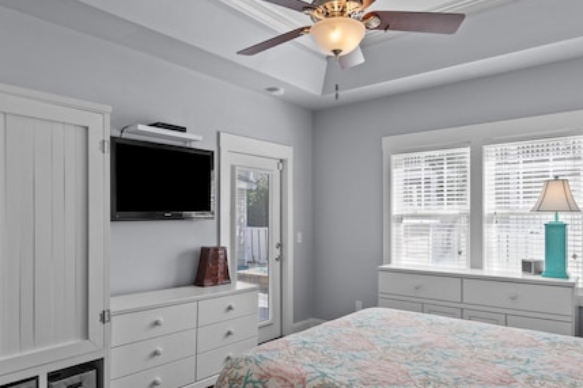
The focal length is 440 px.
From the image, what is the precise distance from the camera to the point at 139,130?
3230 mm

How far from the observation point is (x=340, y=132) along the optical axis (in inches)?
196

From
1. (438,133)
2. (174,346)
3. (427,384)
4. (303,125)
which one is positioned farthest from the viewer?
(303,125)

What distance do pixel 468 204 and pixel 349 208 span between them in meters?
1.24

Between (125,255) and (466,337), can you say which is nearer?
(466,337)

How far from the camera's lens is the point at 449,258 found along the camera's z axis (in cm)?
420

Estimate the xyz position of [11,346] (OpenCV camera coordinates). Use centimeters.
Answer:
(-146, 80, 223)

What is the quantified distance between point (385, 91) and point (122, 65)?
2445mm

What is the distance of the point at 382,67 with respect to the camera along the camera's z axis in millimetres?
4085

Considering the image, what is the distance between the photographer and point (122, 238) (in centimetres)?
326

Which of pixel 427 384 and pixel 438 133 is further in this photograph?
pixel 438 133

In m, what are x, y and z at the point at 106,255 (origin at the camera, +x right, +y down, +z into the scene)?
(-1.14, 0.38, 2.68)

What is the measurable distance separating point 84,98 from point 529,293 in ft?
11.7

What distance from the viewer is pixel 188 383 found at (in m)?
3.14

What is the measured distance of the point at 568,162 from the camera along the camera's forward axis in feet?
11.8

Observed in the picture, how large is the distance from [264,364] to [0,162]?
169 centimetres

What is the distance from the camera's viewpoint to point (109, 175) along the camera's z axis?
113 inches

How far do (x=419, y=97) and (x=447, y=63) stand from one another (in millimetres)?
708

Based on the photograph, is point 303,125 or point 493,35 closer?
point 493,35

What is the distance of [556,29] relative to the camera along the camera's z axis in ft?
10.6

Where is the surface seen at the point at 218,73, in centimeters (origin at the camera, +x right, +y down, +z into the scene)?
(-65, -105, 391)

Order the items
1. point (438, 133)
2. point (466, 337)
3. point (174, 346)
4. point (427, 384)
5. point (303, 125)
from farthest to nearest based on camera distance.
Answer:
point (303, 125)
point (438, 133)
point (174, 346)
point (466, 337)
point (427, 384)

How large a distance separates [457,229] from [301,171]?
5.85 ft
